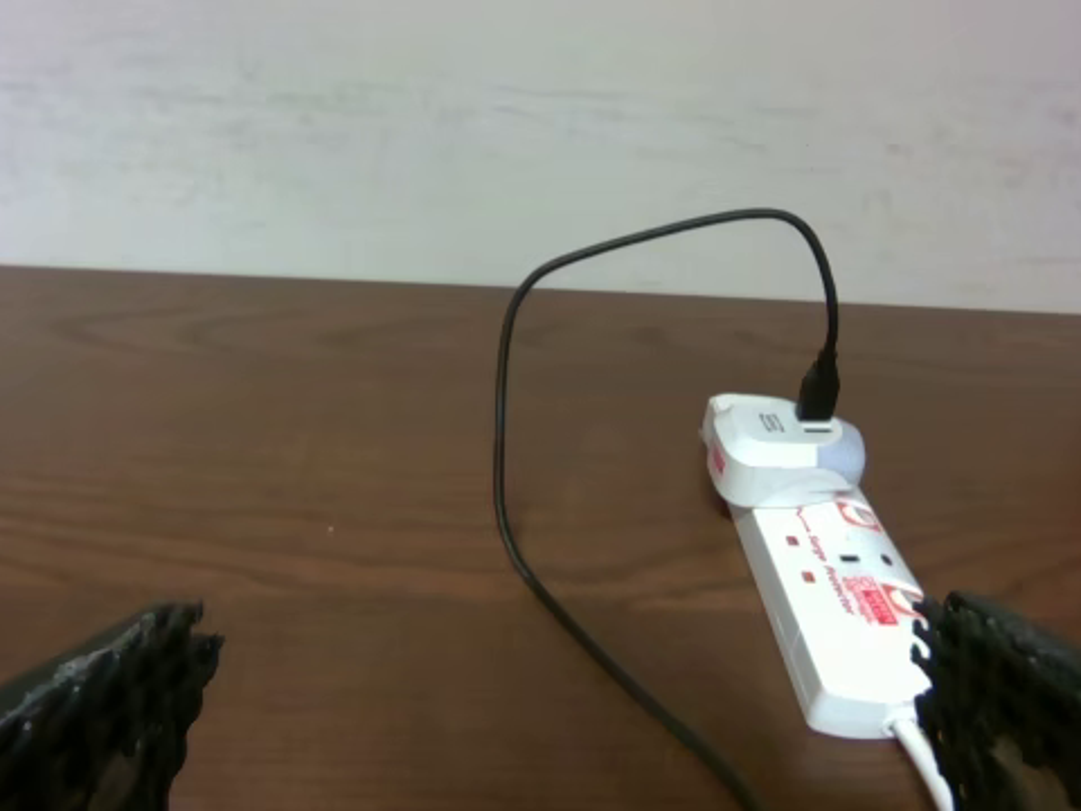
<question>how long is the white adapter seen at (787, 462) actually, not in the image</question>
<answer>Best guess, 157 mm.</answer>
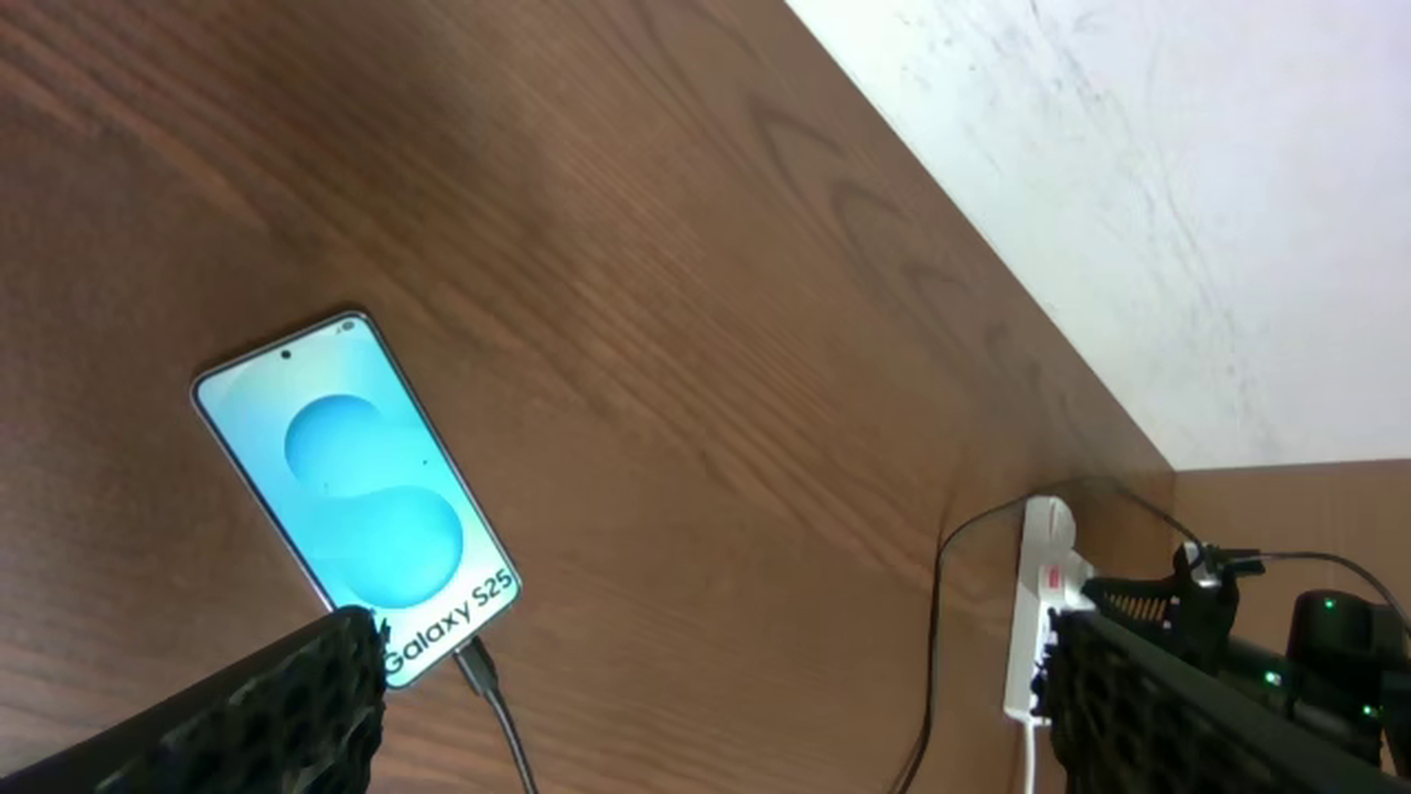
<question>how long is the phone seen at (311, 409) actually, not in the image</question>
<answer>Best guess, 142 mm.</answer>
